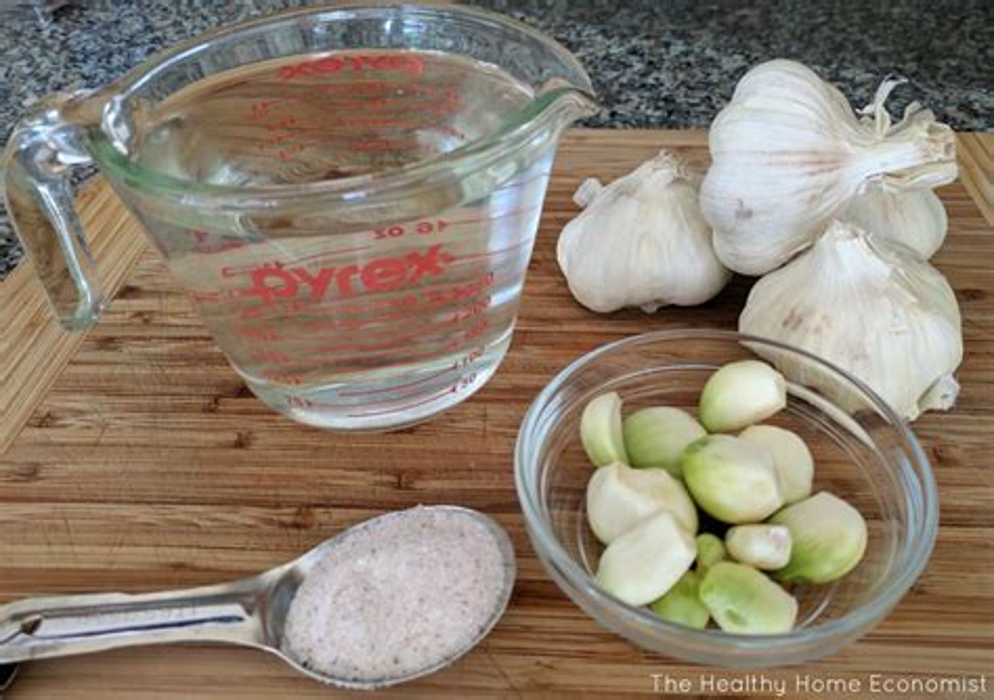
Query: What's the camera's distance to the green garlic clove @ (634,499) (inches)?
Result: Approximately 15.5 in
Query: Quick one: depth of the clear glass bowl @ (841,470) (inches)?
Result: Approximately 17.1 in
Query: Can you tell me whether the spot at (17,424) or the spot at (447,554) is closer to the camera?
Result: The spot at (447,554)
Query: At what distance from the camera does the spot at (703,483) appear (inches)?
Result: Approximately 15.5 in
